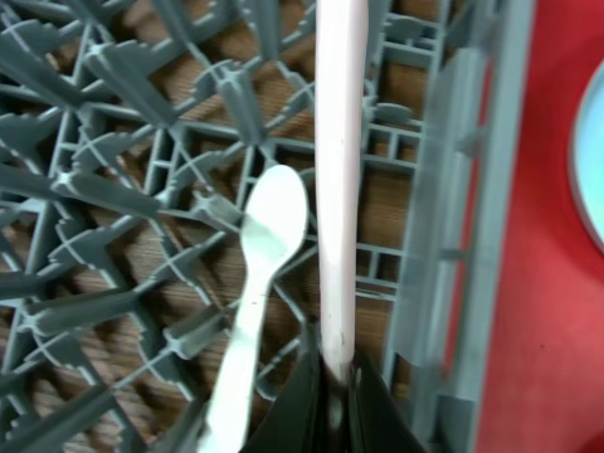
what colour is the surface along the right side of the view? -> red
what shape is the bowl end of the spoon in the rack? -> It's a rounded oval.
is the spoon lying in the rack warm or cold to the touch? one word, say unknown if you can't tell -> Unknown
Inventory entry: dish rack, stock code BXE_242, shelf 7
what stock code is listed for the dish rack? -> The stock code listed is BXE_242.
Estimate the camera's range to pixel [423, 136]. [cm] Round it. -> 23 cm.
